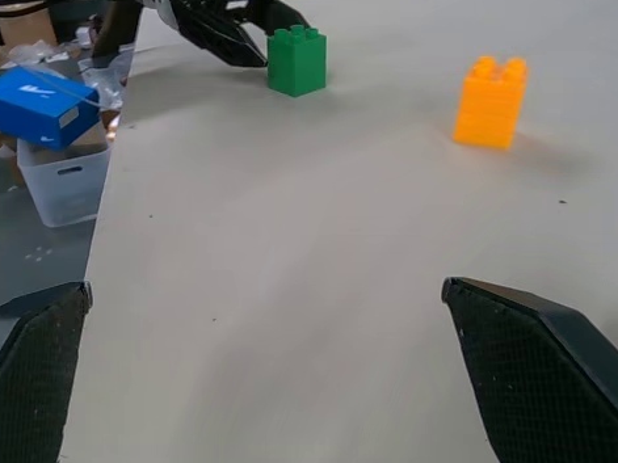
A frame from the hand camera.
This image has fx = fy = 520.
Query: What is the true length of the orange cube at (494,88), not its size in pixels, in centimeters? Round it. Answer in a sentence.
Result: That's around 4 cm.
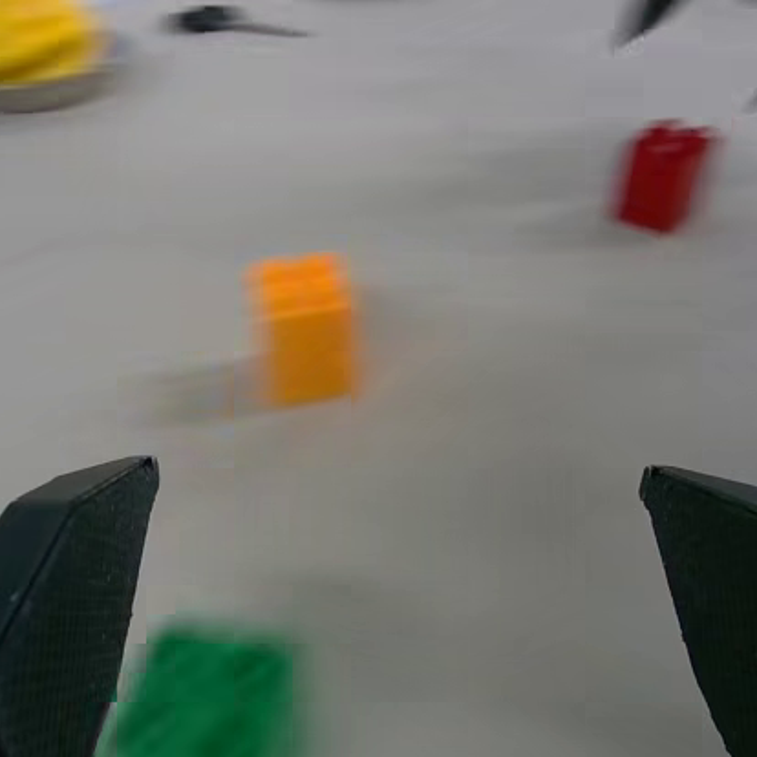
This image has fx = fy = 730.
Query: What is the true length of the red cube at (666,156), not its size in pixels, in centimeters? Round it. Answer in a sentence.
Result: That's around 5 cm.
